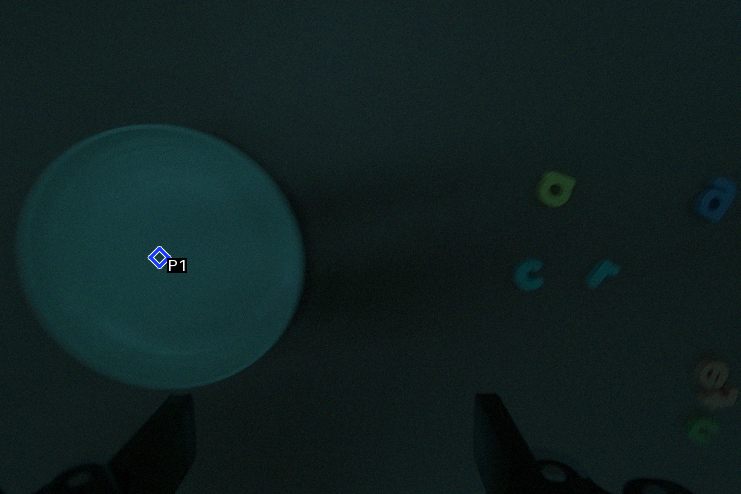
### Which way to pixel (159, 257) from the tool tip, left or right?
left

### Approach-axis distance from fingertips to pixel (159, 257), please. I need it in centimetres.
19.5cm

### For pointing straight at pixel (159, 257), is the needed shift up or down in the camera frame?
up

